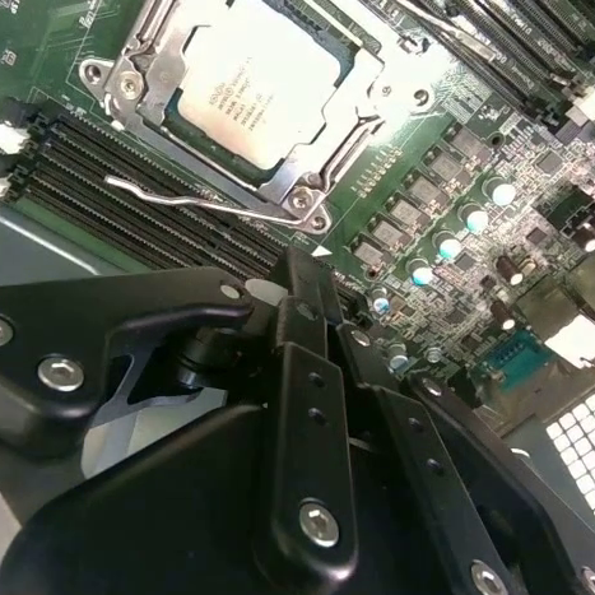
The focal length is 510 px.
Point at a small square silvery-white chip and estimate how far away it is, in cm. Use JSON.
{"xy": [258, 86], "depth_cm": 16.2}
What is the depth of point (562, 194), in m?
0.188
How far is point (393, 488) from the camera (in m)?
0.082
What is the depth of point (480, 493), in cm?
9.7
